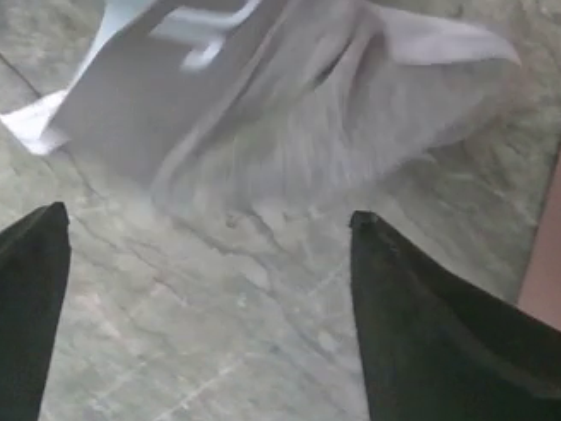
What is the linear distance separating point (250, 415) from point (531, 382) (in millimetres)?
250

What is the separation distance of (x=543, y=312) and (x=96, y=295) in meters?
0.158

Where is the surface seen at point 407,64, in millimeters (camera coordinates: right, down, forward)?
(38, -45, 225)

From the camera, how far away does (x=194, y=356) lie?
11.54 inches

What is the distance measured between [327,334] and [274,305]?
24 millimetres

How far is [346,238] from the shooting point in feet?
0.893

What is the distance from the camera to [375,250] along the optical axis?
126 millimetres

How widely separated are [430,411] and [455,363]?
0.045ft

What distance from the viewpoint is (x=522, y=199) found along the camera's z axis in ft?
0.878

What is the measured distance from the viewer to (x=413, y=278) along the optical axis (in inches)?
4.18

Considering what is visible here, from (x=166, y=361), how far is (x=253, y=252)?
0.194ft

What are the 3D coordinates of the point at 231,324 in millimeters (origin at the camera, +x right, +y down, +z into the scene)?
(-19, 42, 287)

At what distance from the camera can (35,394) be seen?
128 mm

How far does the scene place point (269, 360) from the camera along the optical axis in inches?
11.57

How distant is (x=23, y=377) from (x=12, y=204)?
0.155 m

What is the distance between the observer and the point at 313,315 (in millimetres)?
286

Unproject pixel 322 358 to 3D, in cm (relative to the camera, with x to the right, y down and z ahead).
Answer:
(1.5, 5.6, 29.4)

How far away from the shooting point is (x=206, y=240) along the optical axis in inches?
10.70
